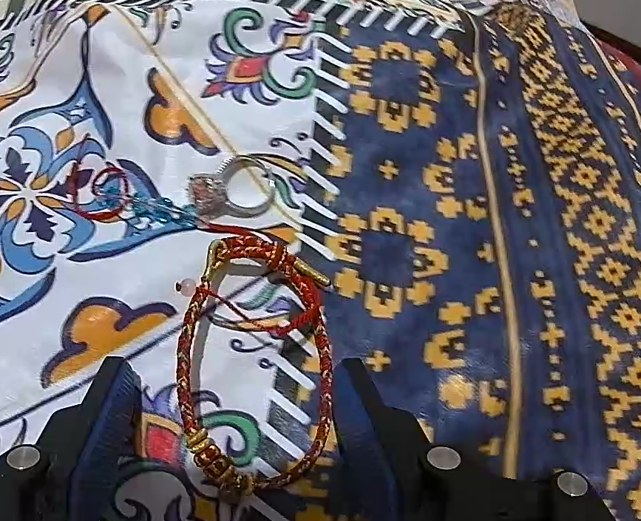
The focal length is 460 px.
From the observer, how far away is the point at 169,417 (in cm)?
11.1

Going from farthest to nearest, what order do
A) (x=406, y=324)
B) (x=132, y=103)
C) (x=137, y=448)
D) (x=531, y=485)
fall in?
(x=132, y=103) > (x=406, y=324) > (x=137, y=448) > (x=531, y=485)

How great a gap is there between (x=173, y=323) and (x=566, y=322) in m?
0.11

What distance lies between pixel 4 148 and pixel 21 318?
0.07 m

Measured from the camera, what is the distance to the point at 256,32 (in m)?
0.17

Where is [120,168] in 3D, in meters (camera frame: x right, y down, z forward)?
(-0.070, -0.033, 0.148)

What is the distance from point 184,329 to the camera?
0.406 ft

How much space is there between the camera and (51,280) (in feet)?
0.40

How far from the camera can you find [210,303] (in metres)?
0.13

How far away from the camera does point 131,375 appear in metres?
0.11

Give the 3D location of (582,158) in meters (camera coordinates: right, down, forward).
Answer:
(0.096, -0.035, 0.142)

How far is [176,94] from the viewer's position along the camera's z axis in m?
0.16

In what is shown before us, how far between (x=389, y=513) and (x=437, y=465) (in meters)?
0.01

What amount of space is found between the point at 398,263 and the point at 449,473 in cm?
8.2

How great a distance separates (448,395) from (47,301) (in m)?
0.12

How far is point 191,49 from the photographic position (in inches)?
6.31

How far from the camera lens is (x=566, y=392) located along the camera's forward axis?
0.10 meters

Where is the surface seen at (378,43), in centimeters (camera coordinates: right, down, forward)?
(2.7, -8.7, 17.1)

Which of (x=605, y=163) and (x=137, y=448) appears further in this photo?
(x=605, y=163)

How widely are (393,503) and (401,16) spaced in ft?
0.59

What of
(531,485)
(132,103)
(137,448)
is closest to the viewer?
(531,485)

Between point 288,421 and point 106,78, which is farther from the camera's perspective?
point 106,78

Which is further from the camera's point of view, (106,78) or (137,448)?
(106,78)
